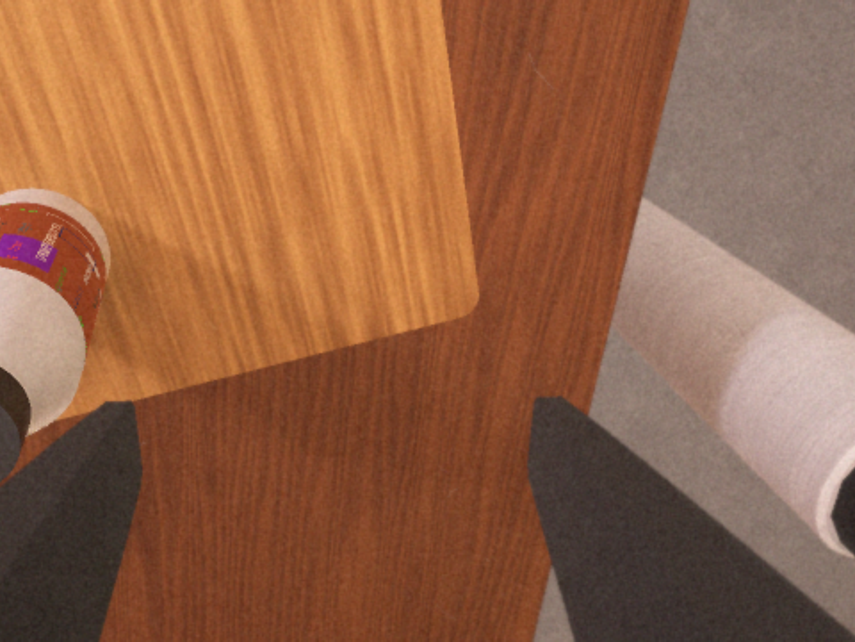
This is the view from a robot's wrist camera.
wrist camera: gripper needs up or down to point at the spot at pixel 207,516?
The answer is down.
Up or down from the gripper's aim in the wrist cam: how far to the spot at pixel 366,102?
Nudge it 0.025 meters up.
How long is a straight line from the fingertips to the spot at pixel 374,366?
0.199 meters in a straight line.
